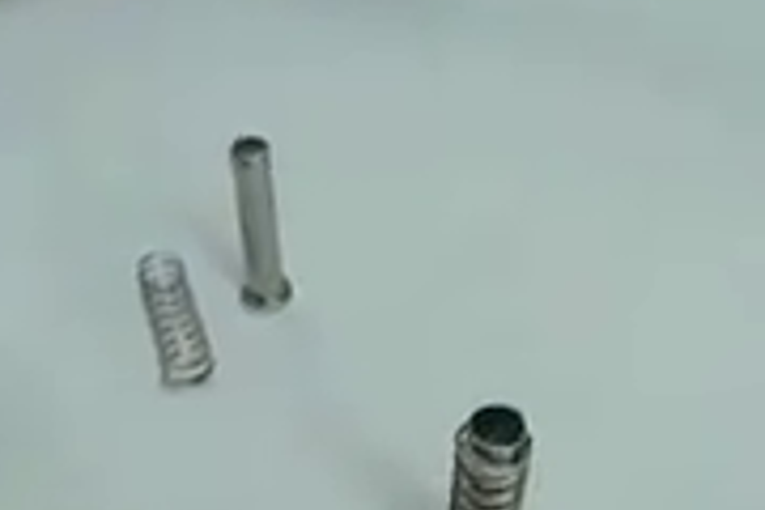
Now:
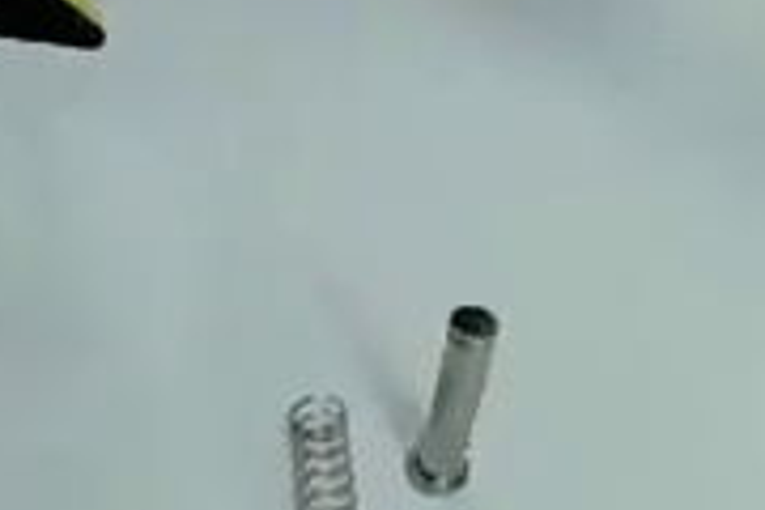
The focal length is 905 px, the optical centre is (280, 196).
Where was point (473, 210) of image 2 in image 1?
[285, 122]
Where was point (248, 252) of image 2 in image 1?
[100, 185]
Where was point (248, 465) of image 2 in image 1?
[119, 323]
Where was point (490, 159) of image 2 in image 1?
[297, 85]
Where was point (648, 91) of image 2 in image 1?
[437, 12]
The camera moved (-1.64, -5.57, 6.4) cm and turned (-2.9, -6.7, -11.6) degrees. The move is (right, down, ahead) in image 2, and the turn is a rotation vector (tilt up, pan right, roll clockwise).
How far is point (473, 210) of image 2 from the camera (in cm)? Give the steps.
Match in image 1: (285, 122)
Lens distortion: small
With the camera's turn undone = (285, 122) rotated by (2.9, 6.7, 11.6) degrees = (411, 88)
Parallax in y = 88 − 210 = -122 px
Pixels from centre = 88 − 196 = -108 px
Depth = (focal length × move down − pixels from centre × move ahead) / parallax = (905 × (-5.57) − (-108) × 6.4) / (-122) = (-5040.85 − (-691.2)) / (-122) = -4349.65 / (-122) = 35.7 cm
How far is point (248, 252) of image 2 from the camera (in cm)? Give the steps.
Match in image 1: (100, 185)
Lens distortion: small
With the camera's turn undone = (100, 185) rotated by (2.9, 6.7, 11.6) degrees = (217, 115)
Parallax in y = 115 − 252 = -137 px
Pixels from centre = 115 − 196 = -81 px
Depth = (focal length × move down − pixels from centre × move ahead) / parallax = (905 × (-5.57) − (-81) × 6.4) / (-137) = (-5040.85 − (-518.4)) / (-137) = -4522.45 / (-137) = 33.0 cm
